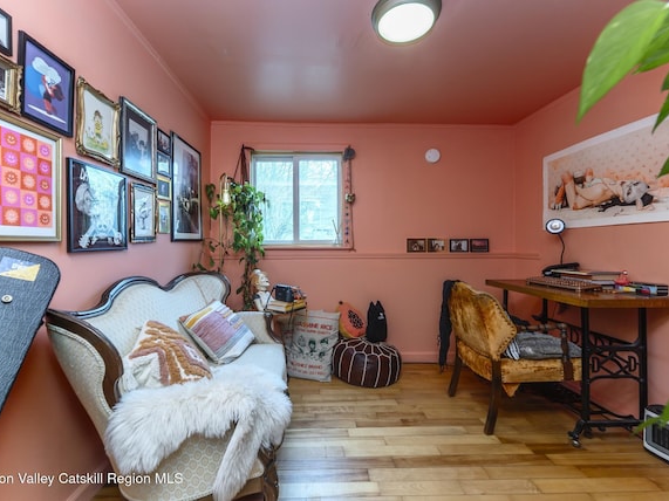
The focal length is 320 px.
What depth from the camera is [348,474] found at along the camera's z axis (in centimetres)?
163

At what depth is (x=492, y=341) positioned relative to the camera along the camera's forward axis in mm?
1916

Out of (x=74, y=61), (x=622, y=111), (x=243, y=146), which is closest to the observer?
(x=74, y=61)

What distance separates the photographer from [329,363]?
2.77 m

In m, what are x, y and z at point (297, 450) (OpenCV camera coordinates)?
(-0.21, 1.14, 1.82)

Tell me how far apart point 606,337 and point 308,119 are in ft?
9.62

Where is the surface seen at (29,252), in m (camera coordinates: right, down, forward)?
(-1.14, 0.01, 1.21)

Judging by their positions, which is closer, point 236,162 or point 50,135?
point 50,135

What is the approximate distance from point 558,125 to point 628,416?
220 cm

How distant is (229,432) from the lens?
1218 mm

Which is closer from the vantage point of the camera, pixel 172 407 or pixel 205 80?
pixel 172 407

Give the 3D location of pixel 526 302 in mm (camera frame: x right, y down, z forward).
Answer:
(1812, 490, 2965)

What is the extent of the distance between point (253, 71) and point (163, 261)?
4.85 ft

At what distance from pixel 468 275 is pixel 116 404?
3.00 m

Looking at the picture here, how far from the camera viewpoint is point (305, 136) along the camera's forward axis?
3.19 meters

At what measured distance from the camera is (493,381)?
6.39 ft

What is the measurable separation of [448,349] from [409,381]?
1.89 feet

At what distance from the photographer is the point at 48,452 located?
51.6 inches

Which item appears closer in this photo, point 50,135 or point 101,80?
point 50,135

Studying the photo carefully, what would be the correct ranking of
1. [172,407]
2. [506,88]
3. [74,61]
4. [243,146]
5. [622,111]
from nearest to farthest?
[172,407] < [74,61] < [622,111] < [506,88] < [243,146]

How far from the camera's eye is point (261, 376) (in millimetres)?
1431

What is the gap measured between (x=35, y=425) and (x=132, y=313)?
0.53 meters

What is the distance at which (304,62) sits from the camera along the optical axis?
215 cm
